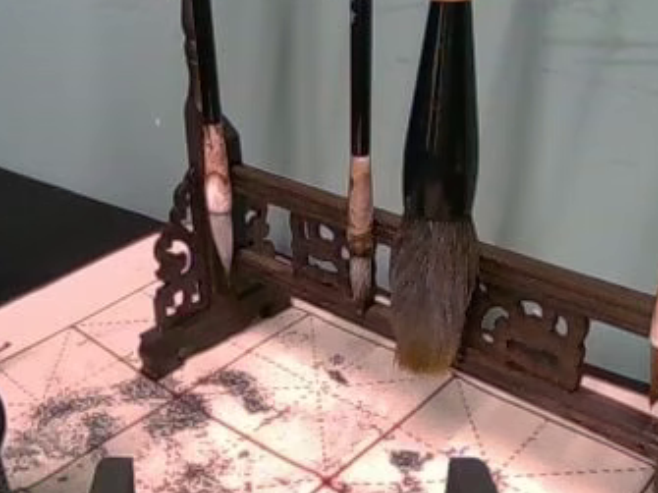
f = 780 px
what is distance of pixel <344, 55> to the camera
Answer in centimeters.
44.9

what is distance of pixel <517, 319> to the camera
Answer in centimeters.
30.1

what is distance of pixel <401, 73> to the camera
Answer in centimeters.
42.8

